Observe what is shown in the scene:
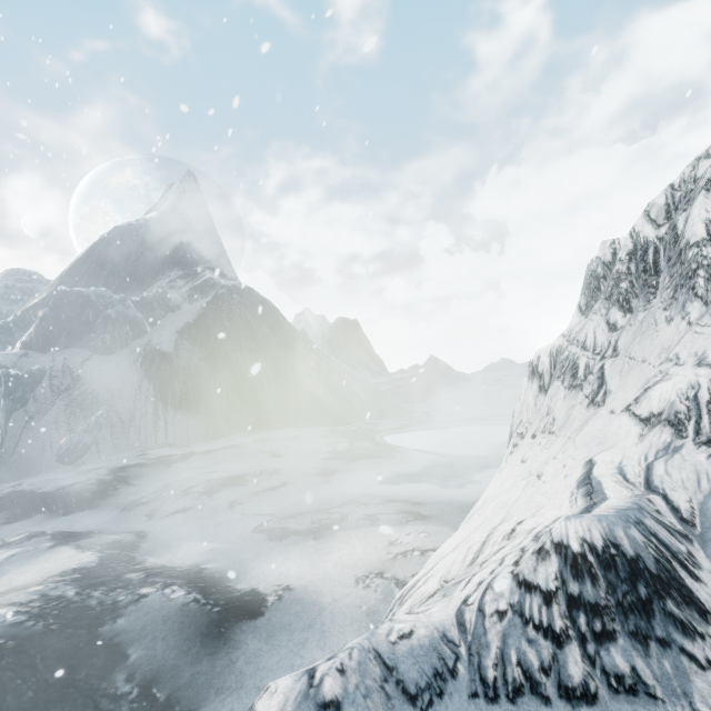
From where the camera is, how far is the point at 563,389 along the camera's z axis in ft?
10.8

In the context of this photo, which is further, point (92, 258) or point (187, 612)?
point (92, 258)

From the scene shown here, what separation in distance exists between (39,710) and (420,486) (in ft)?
21.5

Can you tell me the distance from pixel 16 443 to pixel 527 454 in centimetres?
1920

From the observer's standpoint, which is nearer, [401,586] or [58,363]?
[401,586]

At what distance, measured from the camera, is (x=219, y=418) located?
726 inches

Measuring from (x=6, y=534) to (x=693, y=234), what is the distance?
452 inches

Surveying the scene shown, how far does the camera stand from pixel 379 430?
16.5 metres

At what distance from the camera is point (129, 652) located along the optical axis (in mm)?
2771

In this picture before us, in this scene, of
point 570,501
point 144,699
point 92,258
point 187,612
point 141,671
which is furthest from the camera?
point 92,258

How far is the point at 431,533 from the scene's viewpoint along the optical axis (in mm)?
4656

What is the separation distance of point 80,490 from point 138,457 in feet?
14.5

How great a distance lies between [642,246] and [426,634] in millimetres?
3795

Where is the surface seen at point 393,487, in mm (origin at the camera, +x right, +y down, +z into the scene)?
(849, 2916, 7875)

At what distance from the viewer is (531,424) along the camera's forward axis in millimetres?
3648

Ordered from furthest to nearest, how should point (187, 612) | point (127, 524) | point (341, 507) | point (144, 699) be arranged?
point (127, 524), point (341, 507), point (187, 612), point (144, 699)

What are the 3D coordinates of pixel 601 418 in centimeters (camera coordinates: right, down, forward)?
(186, 47, 268)

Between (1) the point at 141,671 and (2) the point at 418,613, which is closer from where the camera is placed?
(2) the point at 418,613

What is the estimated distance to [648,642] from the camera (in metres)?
1.35

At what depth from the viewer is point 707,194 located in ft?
9.56

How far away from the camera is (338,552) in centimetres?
464

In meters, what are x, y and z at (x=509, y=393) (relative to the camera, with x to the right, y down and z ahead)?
(11.01, 2.74, 25.44)

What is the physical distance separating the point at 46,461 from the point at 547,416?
58.8 feet
